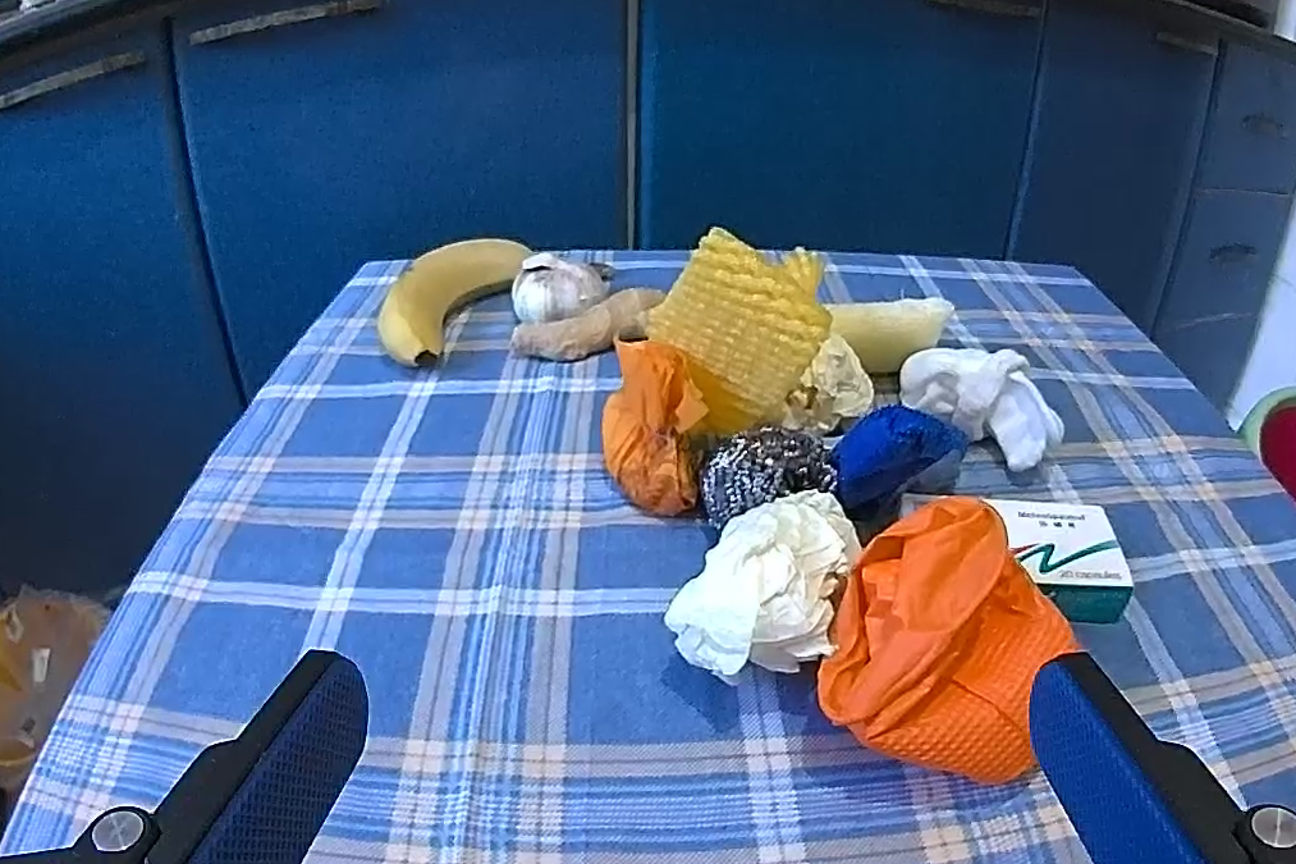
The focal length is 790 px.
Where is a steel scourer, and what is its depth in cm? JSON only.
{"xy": [769, 467], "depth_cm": 27.6}
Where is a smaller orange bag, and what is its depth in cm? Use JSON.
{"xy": [650, 433], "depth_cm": 31.5}
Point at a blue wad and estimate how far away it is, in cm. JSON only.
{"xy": [897, 452], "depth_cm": 27.1}
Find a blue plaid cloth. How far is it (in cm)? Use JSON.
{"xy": [494, 606], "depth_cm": 27.4}
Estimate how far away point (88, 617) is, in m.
0.594
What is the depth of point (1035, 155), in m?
0.832
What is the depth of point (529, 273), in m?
0.448
